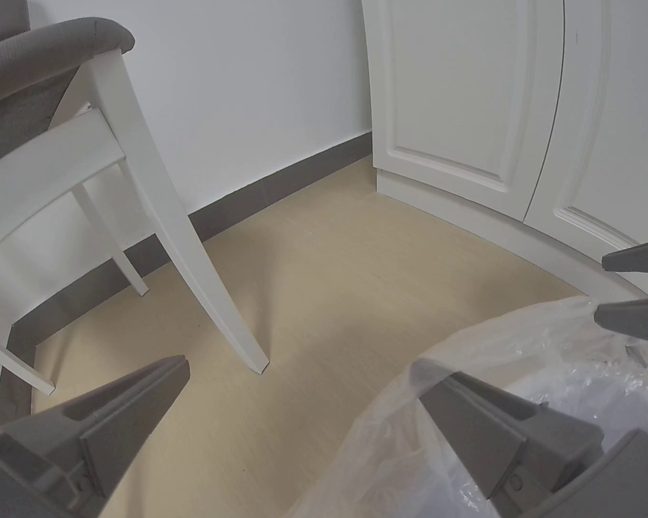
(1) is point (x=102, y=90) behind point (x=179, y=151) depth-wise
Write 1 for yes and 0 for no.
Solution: 0
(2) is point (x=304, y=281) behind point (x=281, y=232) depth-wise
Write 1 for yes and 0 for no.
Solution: 0
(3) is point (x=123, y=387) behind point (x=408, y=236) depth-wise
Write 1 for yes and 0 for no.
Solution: 0
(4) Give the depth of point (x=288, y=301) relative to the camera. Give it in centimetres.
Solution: Around 46.2 cm
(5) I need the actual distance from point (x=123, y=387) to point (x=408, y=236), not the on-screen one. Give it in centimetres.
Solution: Around 57.6 cm
